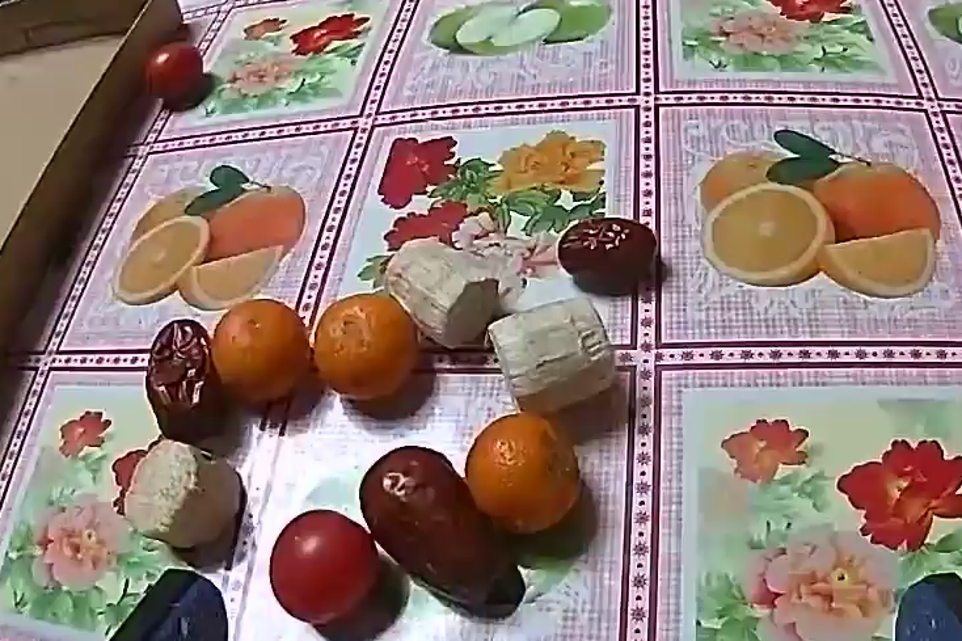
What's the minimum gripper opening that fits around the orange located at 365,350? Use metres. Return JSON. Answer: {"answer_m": 0.035}
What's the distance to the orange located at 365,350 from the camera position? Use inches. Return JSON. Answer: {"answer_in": 9.7}
